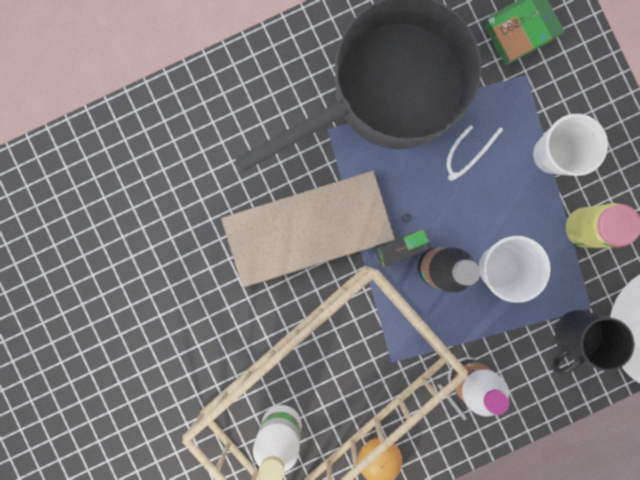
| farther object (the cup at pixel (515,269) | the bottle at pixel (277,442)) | the cup |
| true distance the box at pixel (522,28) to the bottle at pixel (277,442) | 690 mm |
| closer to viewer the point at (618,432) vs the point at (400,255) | the point at (400,255) |
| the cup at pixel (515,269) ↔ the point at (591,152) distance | 203 mm |
